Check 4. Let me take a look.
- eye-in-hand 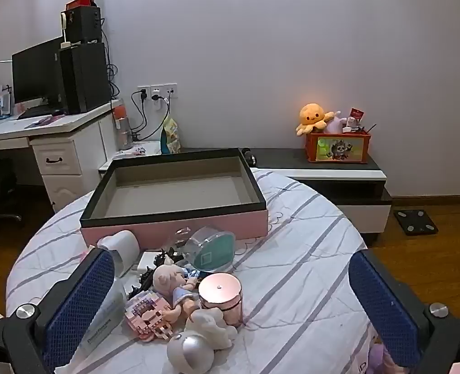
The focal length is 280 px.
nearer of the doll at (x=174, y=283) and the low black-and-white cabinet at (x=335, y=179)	The doll
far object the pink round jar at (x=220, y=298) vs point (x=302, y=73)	Point (x=302, y=73)
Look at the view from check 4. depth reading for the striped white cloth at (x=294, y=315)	0.3 m
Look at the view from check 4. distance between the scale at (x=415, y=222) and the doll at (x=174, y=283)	1.7 m
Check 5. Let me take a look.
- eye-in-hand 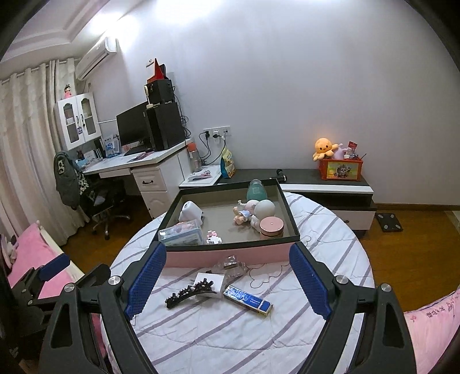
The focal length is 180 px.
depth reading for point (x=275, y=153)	1.4 m
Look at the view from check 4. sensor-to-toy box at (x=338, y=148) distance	1.4 m
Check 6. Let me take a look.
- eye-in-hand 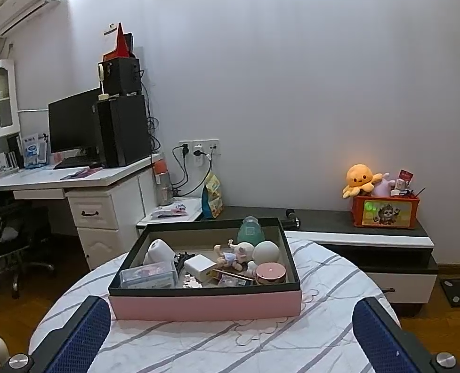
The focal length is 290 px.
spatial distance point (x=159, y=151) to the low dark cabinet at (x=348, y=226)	1.2 m
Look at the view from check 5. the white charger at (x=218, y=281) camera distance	0.3 m
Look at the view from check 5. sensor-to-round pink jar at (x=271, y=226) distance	0.3 m
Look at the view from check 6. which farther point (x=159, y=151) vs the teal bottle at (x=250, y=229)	Point (x=159, y=151)
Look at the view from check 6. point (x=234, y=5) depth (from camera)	1.4 m
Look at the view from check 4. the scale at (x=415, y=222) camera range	1.5 m
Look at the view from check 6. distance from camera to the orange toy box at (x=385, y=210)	1.2 m
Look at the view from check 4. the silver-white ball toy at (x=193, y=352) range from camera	0.2 m
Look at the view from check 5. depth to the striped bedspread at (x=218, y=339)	0.2 m
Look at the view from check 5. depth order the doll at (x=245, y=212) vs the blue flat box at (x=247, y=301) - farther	The doll
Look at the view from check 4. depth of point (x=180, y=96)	1.5 m
